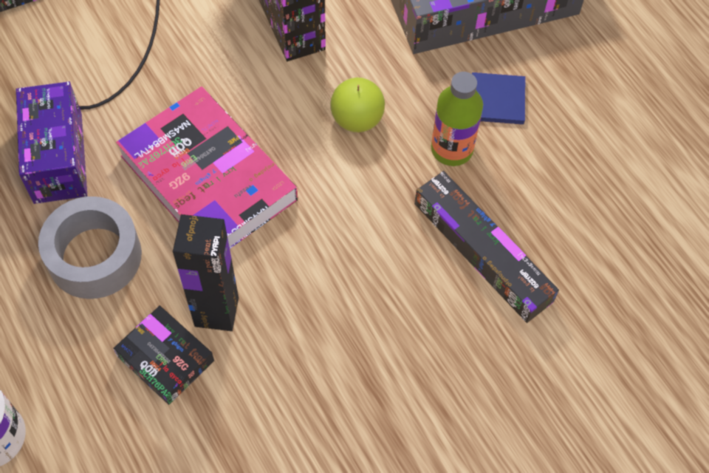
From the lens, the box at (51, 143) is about 4 ft away.
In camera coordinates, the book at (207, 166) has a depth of 4 ft.
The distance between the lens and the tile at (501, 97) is 5 ft.
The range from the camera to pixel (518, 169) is 5 ft.
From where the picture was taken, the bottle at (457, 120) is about 4 ft away.
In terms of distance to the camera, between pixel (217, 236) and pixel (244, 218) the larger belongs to pixel (244, 218).
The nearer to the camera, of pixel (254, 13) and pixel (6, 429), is pixel (6, 429).
